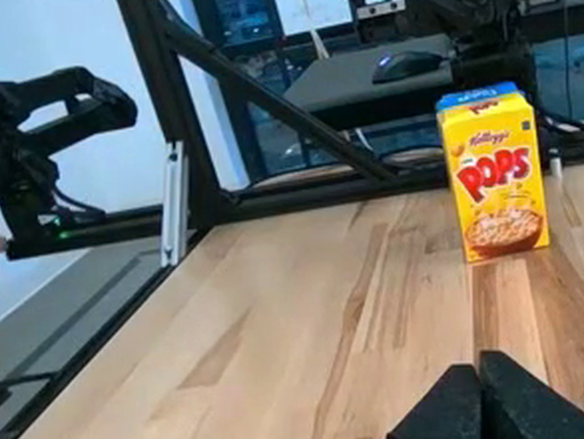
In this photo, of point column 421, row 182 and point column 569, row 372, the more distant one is point column 421, row 182.
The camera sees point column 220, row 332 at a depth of 21.7 inches.
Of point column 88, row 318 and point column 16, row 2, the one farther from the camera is point column 16, row 2.
